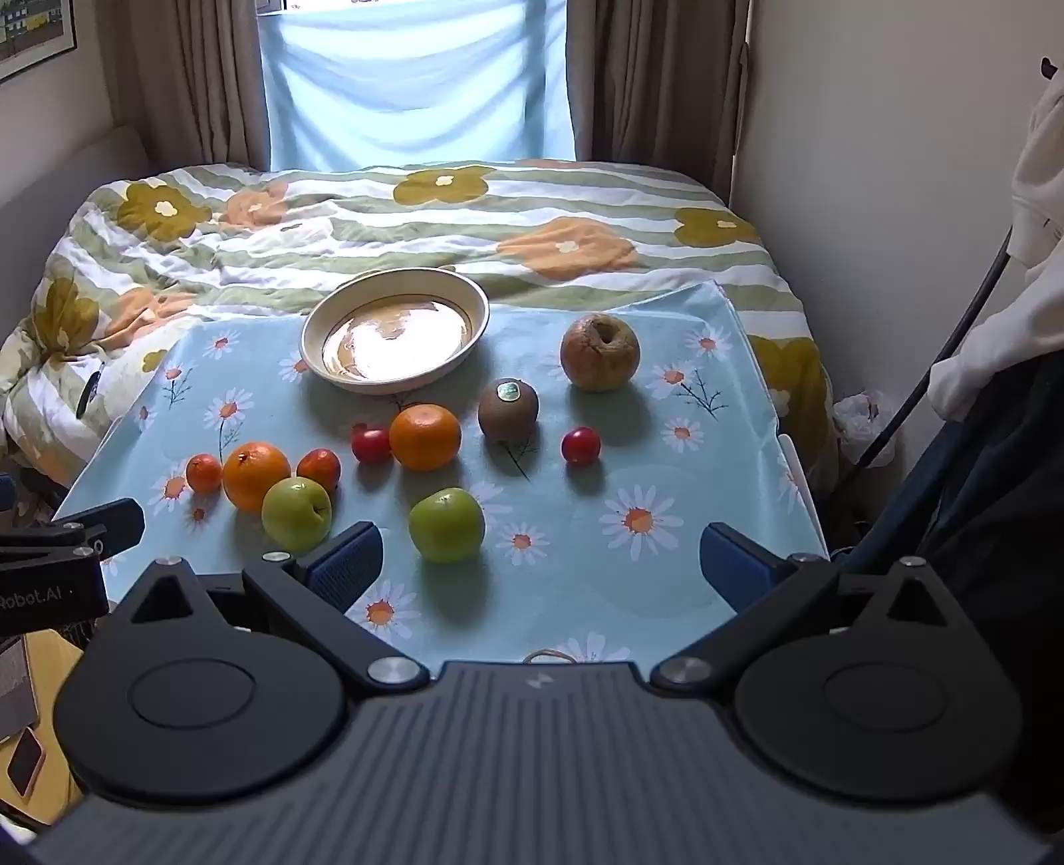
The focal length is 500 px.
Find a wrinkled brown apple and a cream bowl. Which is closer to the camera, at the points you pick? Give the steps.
Wrinkled brown apple: at (600, 346), depth ≈ 42.0 cm
Cream bowl: at (400, 319), depth ≈ 52.7 cm
Compare the depths: 42.0 < 52.7
Closer: wrinkled brown apple
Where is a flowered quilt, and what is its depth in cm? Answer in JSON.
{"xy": [157, 256], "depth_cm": 98.0}
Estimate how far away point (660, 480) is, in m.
0.393
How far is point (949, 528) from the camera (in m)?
0.283
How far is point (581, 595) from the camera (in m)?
0.325
